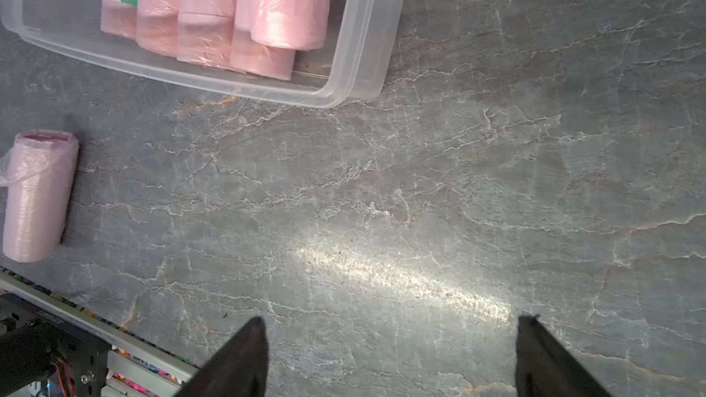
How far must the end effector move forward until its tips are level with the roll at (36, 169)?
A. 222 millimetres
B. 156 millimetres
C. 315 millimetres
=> A
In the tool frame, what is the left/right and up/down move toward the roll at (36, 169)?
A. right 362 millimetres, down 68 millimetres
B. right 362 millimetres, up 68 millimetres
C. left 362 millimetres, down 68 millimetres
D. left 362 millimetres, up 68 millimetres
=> C
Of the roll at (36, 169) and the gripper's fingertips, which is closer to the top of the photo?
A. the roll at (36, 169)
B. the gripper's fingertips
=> A
